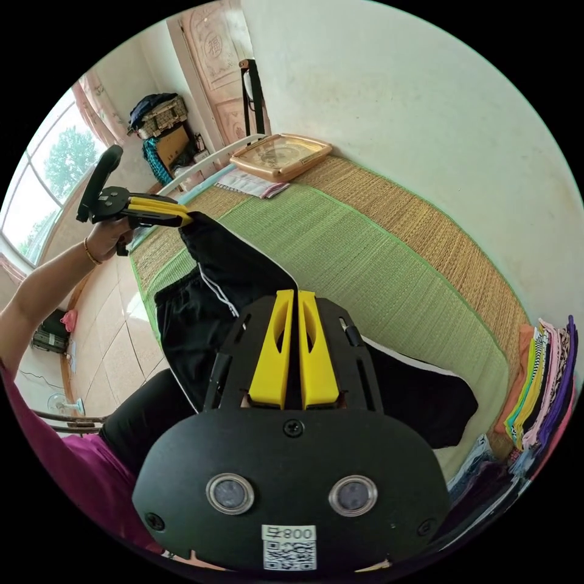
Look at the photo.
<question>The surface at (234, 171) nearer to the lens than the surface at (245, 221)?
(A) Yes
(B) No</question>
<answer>B</answer>
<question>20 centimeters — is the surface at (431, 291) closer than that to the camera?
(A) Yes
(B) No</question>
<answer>B</answer>
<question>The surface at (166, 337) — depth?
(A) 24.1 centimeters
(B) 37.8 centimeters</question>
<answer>B</answer>
